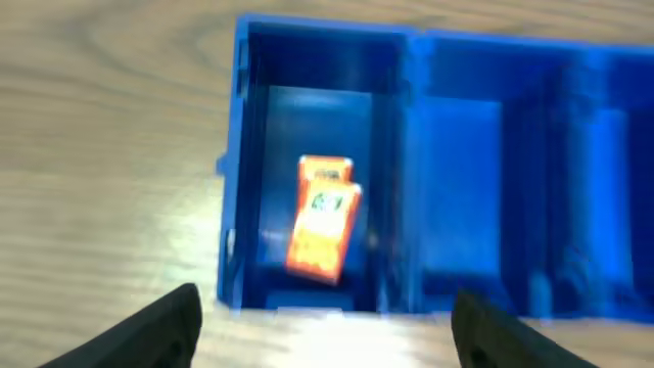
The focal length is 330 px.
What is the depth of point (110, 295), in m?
0.237
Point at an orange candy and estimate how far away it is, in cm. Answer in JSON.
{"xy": [330, 197], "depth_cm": 21.1}
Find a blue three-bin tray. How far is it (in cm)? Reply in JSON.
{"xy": [492, 127], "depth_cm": 27.1}
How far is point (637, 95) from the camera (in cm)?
24.6
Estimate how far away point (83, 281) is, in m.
0.237
